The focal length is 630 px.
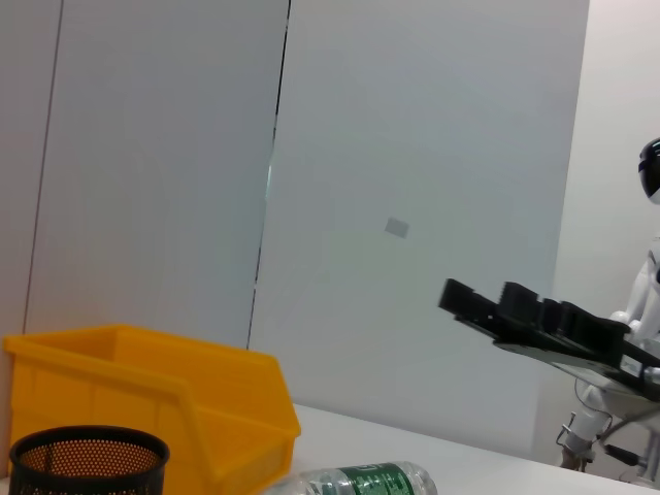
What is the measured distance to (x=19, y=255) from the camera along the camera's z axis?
1.739 ft

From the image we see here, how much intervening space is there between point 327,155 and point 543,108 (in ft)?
0.944

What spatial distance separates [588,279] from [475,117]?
5.979 feet

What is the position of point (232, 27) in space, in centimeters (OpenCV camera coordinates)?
(-11.2, -27.6, 78.1)

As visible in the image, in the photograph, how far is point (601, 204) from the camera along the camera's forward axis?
2409 mm

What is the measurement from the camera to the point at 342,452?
2.275 feet

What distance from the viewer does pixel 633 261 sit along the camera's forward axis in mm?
2368

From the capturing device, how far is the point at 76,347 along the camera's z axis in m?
0.587

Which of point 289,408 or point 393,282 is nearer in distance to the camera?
point 289,408

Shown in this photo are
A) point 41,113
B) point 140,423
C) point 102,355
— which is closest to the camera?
point 140,423

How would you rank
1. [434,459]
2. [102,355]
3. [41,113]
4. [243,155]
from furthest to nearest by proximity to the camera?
[243,155], [434,459], [102,355], [41,113]

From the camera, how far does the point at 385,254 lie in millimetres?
852

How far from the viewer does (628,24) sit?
2.396m

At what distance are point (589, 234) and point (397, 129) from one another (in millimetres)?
1825

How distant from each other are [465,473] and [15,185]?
1.704ft

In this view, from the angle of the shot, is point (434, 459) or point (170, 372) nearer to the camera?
point (170, 372)

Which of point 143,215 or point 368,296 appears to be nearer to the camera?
point 143,215

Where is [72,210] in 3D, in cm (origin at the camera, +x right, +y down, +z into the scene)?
(-22.8, -3.6, 57.8)

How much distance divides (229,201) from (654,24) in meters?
2.202

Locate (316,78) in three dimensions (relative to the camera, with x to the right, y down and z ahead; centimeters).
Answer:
(-1.0, -24.2, 88.8)

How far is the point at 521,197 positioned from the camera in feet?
2.613

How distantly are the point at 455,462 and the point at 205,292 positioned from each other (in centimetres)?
36.2

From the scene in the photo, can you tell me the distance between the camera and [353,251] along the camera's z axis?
2.843 ft
